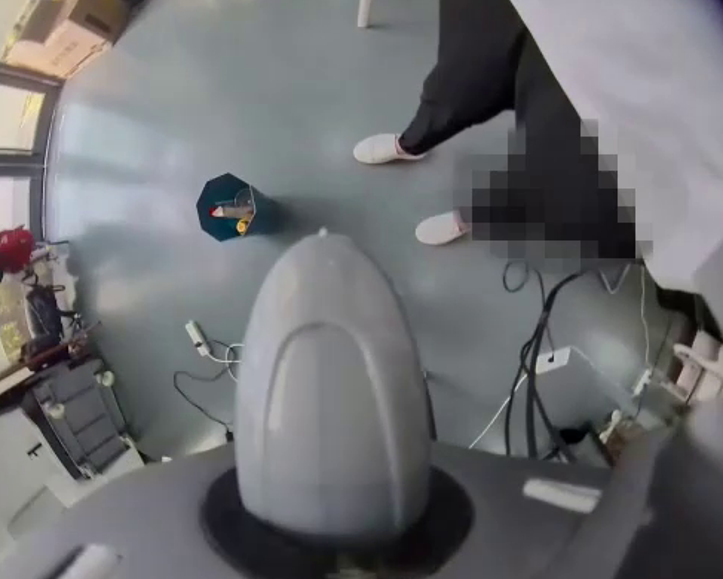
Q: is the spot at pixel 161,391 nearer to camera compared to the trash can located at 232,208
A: No
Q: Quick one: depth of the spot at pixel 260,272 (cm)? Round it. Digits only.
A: 94
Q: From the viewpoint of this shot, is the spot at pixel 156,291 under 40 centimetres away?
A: No
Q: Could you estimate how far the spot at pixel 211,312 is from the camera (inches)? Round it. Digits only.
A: 38
